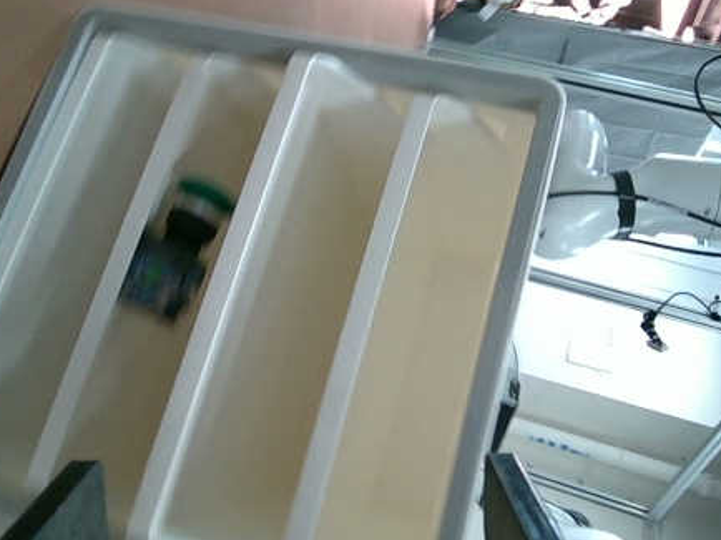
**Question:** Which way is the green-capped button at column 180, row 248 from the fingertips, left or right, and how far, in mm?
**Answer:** left by 77mm

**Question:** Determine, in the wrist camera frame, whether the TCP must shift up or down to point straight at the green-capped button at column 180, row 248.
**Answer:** up

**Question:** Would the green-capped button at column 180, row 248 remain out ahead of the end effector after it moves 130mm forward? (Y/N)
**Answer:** Y

